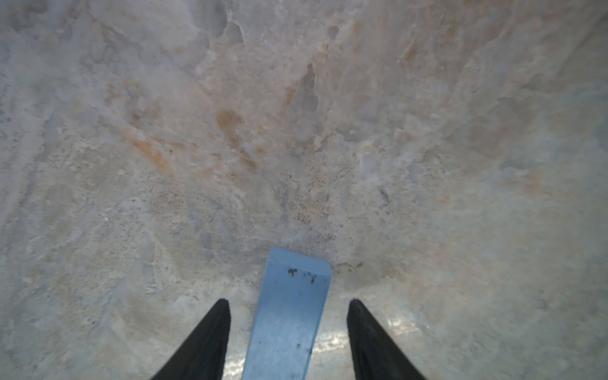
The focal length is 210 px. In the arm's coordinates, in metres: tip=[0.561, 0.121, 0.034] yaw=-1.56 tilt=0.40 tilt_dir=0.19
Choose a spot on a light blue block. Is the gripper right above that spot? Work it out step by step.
Light blue block: pixel (296, 279)
Where the gripper would land: (292, 310)
Error right in the picture ≈ 0.002 m
Error up in the picture ≈ 0.015 m
Picture right, in the arm's axes = (cos(yaw), sin(yaw)) = (cos(-1.56), sin(-1.56)) = (0.011, -1.000)
Picture up, in the arm's axes = (-sin(yaw), cos(yaw)) = (1.000, 0.011)
Move = error right × picture right + error up × picture up = 0.002 × (0.011, -1.000) + 0.015 × (1.000, 0.011) = (0.015, -0.002) m
Goal = tip + move = (0.561, 0.121) + (0.015, -0.002) = (0.576, 0.119) m
Distance to move = √(0.015² + (-0.002)²) = 0.015 m
Lined up (within 0.02 m)? 0.015 < 0.02, so yes
